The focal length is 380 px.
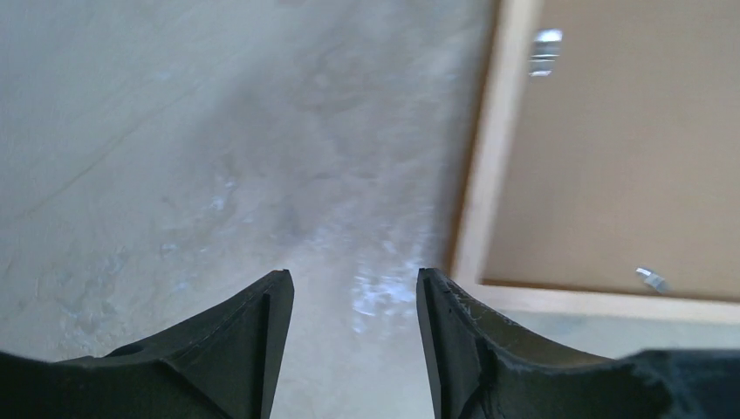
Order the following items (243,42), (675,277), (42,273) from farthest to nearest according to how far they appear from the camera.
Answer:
(675,277) > (42,273) > (243,42)

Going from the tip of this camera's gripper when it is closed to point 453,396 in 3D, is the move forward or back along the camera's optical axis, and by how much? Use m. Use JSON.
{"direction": "back", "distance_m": 0.050}

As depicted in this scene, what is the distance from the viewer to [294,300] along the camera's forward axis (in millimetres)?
226

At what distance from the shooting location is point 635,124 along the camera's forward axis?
0.214 metres

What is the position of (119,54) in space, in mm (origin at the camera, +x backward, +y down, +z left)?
(-180, -77, 124)

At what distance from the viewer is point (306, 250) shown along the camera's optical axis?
0.217m

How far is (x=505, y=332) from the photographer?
0.083m

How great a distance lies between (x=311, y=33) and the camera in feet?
0.608

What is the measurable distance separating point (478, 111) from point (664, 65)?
108 millimetres

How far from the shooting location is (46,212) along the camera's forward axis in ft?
0.648

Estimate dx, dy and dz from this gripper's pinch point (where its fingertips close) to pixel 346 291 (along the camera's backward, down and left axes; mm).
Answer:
(-79, 22, 10)

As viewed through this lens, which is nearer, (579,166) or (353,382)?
(579,166)

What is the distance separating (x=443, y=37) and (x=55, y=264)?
244 mm

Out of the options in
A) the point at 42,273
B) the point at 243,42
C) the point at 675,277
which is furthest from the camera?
the point at 675,277

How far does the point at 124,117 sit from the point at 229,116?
0.170 feet

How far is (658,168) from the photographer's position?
0.223 metres

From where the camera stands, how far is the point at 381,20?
18.7cm

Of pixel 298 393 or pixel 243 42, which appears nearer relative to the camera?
pixel 243 42

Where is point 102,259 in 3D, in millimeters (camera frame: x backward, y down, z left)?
(-207, 26, 153)

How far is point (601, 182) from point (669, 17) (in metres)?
0.092

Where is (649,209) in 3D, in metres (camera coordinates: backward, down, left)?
(-0.230, -0.002, -0.170)

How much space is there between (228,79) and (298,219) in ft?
0.264

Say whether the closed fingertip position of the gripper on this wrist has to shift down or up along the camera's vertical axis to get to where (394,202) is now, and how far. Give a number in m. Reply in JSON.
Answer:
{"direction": "up", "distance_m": 0.031}

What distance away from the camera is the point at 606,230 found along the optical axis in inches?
9.12

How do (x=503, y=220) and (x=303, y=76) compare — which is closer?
(x=303, y=76)

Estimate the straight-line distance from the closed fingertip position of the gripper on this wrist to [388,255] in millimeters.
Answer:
76

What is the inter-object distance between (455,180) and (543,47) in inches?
3.28
